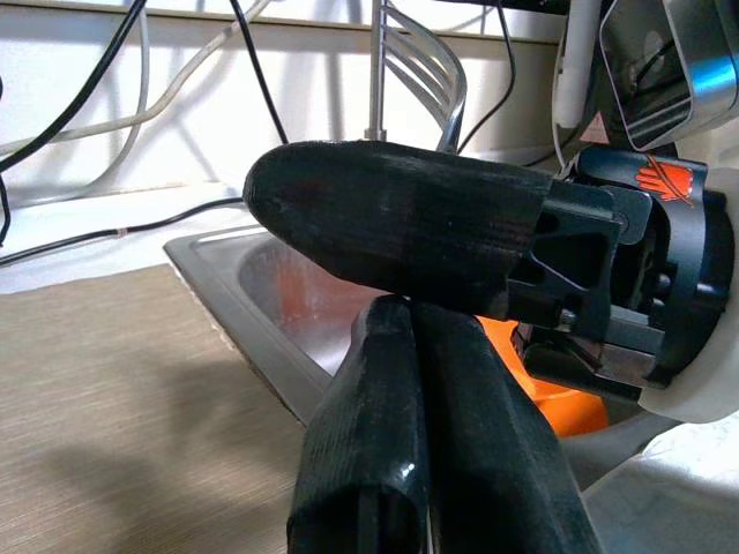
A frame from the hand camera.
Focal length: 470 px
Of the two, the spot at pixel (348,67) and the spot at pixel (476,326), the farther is the spot at pixel (348,67).
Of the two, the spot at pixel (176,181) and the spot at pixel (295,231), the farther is the spot at pixel (176,181).
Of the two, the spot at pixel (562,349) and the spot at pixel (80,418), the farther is the spot at pixel (80,418).
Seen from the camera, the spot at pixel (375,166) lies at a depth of 3.6 inches.
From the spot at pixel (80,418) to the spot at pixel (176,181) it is 13.6 inches.
